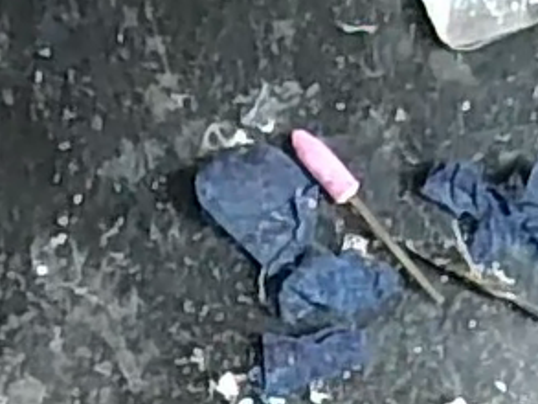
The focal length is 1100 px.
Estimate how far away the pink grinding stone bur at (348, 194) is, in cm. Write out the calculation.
Endpoints: (293, 130), (443, 302)
Physical size ≈ 4.8 cm
Apparent size = sqrt((443 - 293)^2 + (302 - 130)^2) = 228 px
Depth = focal length * physical size / apparent size = 1100 * 4.8 / 228 = 23.2 cm
